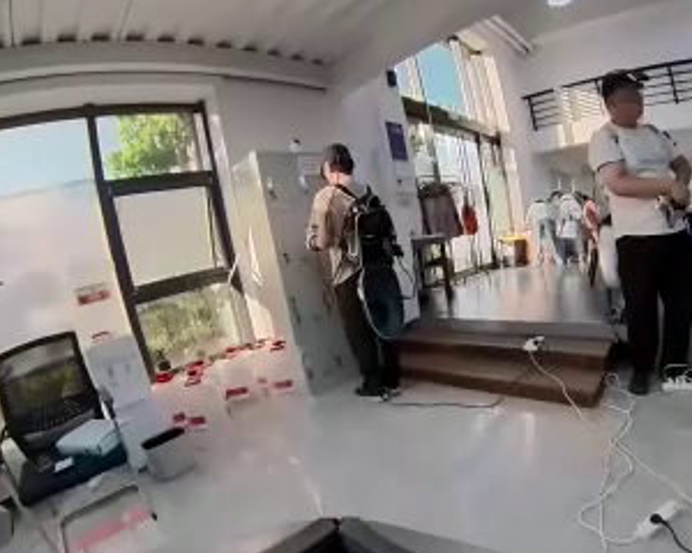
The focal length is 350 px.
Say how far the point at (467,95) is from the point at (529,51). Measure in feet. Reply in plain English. The distance from the point at (467,95) to the point at (529,51) is 4.7 feet.
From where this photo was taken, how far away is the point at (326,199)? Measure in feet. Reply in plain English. The depth of the point at (326,199) is 7.0 feet.
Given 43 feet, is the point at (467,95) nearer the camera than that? Yes
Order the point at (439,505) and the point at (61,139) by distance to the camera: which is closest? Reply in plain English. Comparing how far the point at (439,505) and the point at (61,139) are from the camera, the nearer is the point at (439,505).
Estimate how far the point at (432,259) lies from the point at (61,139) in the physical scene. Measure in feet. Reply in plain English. A straight line from the point at (61,139) to the point at (432,259) would be 12.4 feet long.
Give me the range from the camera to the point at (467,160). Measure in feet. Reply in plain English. Looking through the camera, the point at (467,160) is about 17.7 feet away.
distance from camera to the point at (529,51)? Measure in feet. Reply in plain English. The point at (529,51) has a depth from the camera of 17.6 feet.
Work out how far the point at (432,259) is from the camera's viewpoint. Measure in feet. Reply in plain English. The range from the camera to the point at (432,259) is 13.6 feet.
